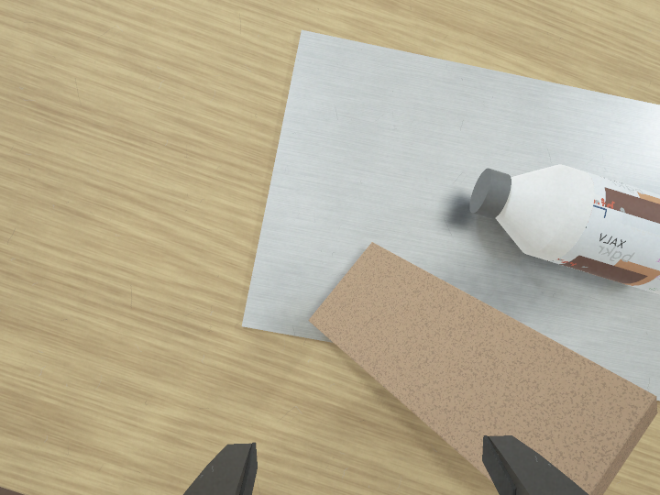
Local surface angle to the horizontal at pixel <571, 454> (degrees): 46 deg
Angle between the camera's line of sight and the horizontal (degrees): 83 deg
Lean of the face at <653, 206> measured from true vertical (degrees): 66 deg
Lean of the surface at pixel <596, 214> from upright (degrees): 84 deg
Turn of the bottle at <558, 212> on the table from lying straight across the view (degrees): 16 deg
